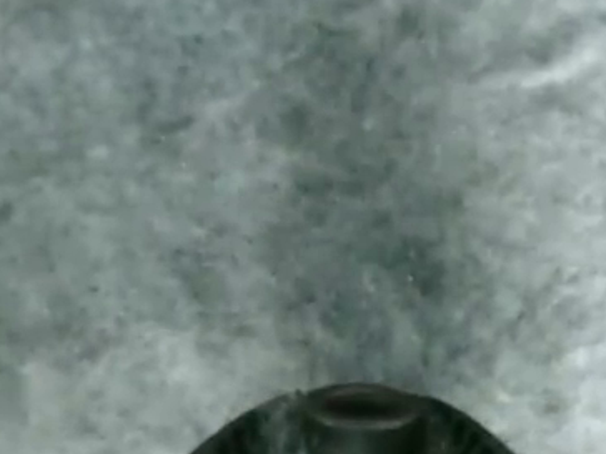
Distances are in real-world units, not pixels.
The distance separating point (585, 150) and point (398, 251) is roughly 3.7 cm.
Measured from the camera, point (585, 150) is 12.6 cm away.
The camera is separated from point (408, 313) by 13.1 cm.
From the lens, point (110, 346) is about 13.9 cm away.
